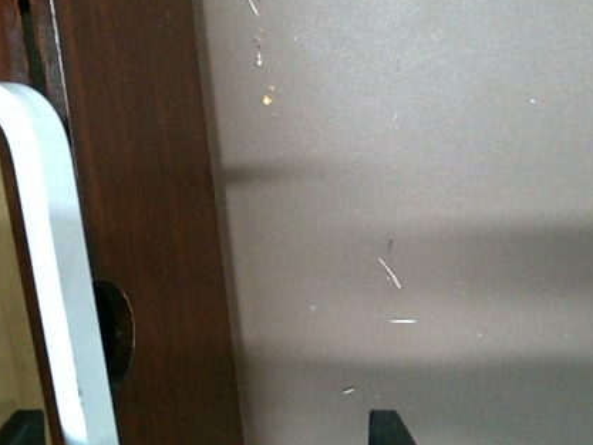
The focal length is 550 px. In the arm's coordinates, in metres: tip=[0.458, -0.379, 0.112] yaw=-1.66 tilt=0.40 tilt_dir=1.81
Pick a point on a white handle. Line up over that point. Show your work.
White handle: pixel (40, 148)
Spot straight below the gripper: (311, 291)
Offset right in the image ≈ -0.023 m
Offset up in the image ≈ 0.084 m
Image right, in the arm's axes = (cos(yaw), sin(yaw)) = (cos(-1.66), sin(-1.66)) = (-0.089, -0.996)
Image up, in the arm's axes = (-sin(yaw), cos(yaw)) = (0.996, -0.089)
Move = offset right * image right + offset up * image up = -0.023 * (-0.089, -0.996) + 0.084 * (0.996, -0.089) = (0.086, 0.015) m
New position = tip + move = (0.458, -0.379) + (0.086, 0.015) = (0.544, -0.364) m
Distance to move = sqrt(0.086^2 + 0.015^2) = 0.087 m
Lined up already (within 0.02 m)? 0.087 >= 0.02, so no
